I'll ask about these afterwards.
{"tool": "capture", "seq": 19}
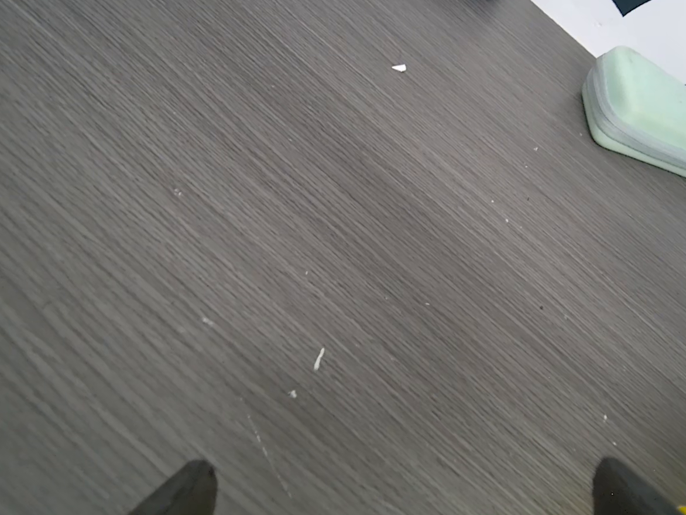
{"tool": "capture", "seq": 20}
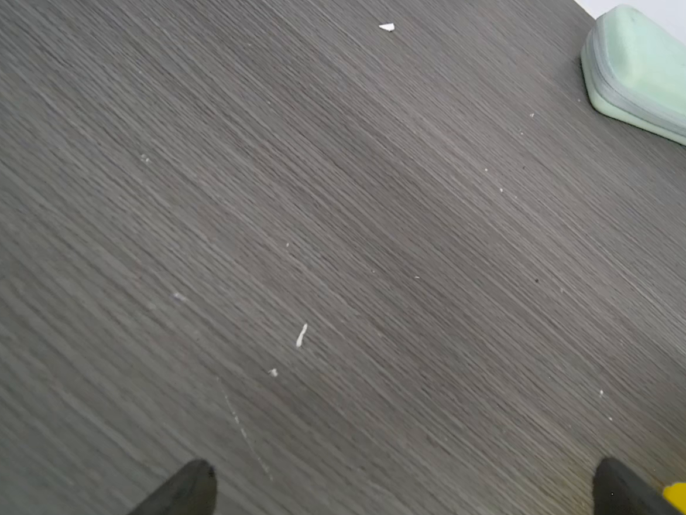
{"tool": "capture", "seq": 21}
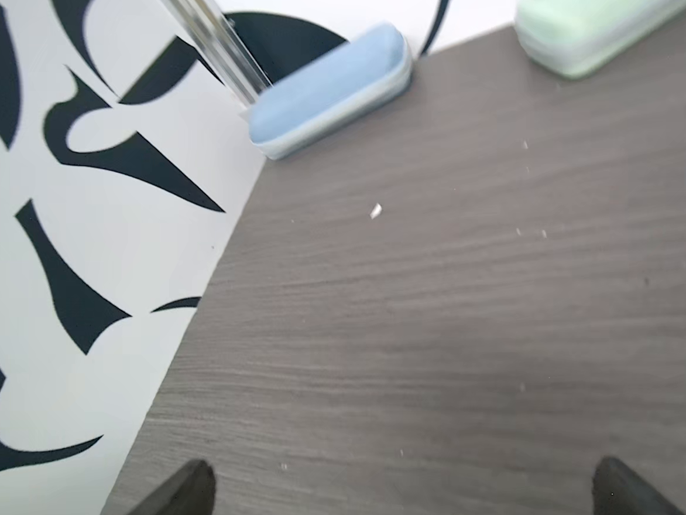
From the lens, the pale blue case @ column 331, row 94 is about 15.5 inches away.
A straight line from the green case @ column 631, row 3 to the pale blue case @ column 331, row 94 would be 9.9 inches long.
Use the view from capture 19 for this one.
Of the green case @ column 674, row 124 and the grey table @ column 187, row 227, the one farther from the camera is the green case.
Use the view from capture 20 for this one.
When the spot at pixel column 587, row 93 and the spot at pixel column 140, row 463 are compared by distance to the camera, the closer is the spot at pixel column 140, row 463.
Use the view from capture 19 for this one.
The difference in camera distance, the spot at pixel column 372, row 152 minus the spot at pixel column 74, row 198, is 2.2 inches.
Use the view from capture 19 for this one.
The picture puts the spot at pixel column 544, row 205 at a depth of 10.4 inches.
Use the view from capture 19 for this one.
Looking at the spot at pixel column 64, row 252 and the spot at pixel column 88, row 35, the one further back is the spot at pixel column 88, row 35.
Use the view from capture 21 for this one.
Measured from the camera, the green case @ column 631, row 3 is 9.4 inches away.
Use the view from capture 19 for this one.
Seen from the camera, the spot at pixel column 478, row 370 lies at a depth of 7.8 inches.
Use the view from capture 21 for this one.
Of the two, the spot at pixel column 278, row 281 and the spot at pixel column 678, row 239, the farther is the spot at pixel column 278, row 281.
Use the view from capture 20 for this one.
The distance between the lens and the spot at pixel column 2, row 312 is 6.0 inches.
